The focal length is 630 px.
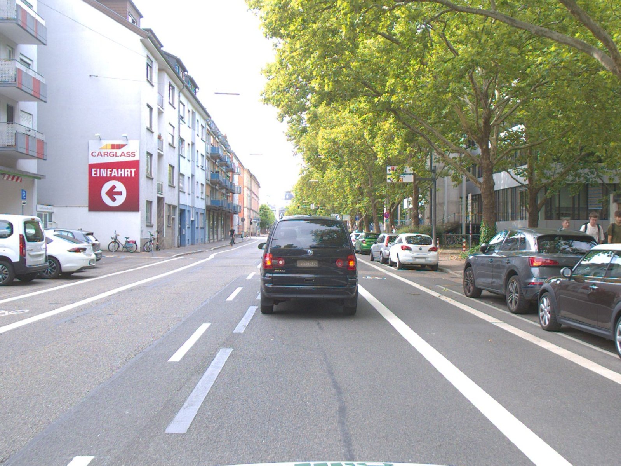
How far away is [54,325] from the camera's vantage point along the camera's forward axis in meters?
10.1

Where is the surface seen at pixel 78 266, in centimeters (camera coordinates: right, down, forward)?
(-720, 98, 1945)

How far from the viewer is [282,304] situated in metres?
11.2

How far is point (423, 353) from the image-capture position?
7.88 metres

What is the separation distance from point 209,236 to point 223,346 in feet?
201

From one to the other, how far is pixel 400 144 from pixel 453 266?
12219 mm

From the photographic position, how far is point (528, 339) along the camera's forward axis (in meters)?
9.24

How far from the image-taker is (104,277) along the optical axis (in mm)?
20242

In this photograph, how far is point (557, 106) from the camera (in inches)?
1177

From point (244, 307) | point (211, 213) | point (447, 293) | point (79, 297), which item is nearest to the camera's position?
point (244, 307)

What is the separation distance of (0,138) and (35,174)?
13.0 ft

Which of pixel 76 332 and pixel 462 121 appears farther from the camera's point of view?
pixel 462 121

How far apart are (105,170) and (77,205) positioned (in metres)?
2.62

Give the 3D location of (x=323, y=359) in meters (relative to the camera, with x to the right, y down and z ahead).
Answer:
(0.15, 1.44, 7.52)

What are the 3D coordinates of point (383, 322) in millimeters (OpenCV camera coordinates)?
(1212, 1418, 10429)

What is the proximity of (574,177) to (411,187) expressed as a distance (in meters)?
13.5

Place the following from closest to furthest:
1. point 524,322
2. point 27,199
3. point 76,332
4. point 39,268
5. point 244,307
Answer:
point 76,332 → point 524,322 → point 244,307 → point 39,268 → point 27,199

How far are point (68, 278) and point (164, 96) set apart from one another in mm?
26587

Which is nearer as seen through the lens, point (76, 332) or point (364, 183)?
point (76, 332)

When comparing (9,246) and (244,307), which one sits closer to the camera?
(244,307)

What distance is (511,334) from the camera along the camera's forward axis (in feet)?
31.9

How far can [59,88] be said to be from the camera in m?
37.2

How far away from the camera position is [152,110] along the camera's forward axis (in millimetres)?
40484
